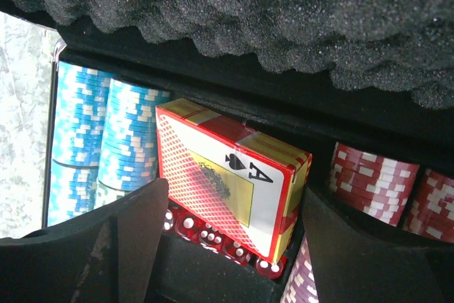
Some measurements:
The side offset from the fingertips to the tiny red dice located at (236, 252) works out to 0.2 centimeters right.
